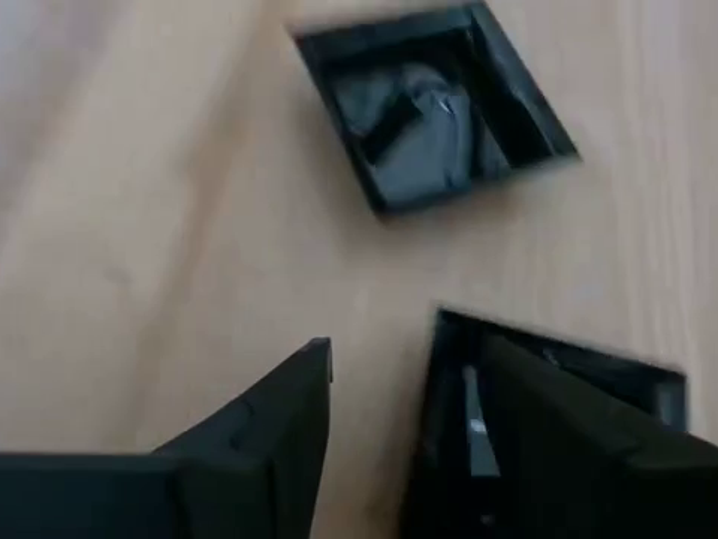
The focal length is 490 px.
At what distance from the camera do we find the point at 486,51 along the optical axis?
0.489 ft

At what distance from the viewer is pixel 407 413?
0.386ft

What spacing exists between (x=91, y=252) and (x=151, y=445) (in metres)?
0.050

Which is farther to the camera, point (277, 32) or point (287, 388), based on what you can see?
point (277, 32)

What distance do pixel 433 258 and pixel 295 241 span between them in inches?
1.49

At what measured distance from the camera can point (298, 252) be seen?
0.128 meters

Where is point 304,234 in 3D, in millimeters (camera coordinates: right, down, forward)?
(-15, -9, 130)

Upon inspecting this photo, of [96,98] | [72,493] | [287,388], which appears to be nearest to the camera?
[72,493]

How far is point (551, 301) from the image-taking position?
0.134 metres

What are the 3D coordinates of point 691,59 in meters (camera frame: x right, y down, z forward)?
(0.122, -0.077, 0.178)

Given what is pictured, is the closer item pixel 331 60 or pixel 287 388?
pixel 287 388

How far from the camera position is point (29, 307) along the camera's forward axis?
0.113 m

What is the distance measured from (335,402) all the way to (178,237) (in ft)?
0.191

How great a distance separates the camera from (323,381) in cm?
8.9

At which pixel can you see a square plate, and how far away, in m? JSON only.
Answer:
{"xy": [436, 107], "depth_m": 0.143}

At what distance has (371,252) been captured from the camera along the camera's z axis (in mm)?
132

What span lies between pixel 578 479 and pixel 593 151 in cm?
11.9

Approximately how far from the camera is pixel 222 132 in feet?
0.452
